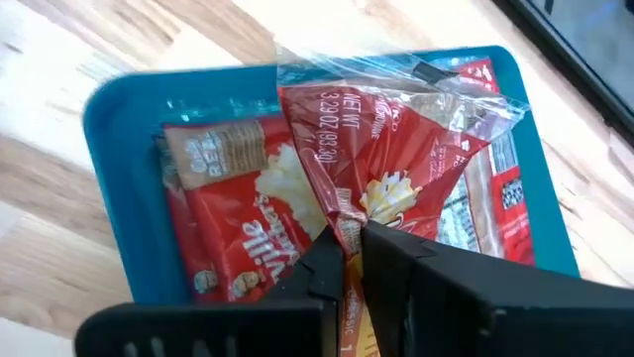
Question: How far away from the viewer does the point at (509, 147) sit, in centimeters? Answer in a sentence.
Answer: The distance from the camera to the point at (509, 147) is 21.8 centimeters.

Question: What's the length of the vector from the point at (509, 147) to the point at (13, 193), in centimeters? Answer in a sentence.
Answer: The straight-line distance between the point at (509, 147) and the point at (13, 193) is 28.3 centimeters.

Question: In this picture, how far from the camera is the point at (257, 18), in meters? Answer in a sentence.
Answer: In this image, the depth of the point at (257, 18) is roughly 0.215 meters.

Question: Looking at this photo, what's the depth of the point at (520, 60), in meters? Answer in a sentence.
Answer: Looking through the camera, the point at (520, 60) is about 0.368 meters away.

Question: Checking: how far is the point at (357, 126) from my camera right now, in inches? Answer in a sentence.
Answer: The distance between the lens and the point at (357, 126) is 4.1 inches.

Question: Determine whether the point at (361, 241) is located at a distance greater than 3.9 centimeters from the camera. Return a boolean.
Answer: true

